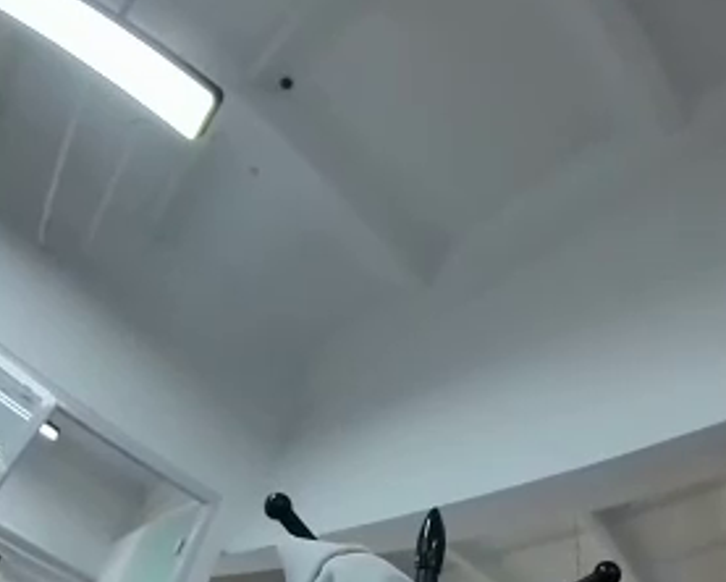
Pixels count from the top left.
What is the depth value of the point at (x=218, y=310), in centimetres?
248 cm.
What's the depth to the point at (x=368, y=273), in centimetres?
236 cm.
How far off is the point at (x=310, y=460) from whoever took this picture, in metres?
It's roughly 1.77 m from the lens.
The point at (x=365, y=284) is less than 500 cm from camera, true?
Yes.
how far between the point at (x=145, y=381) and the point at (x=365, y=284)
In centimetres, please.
About 134 cm, straight-line.
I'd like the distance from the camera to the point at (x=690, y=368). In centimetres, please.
Roughly 80 cm.
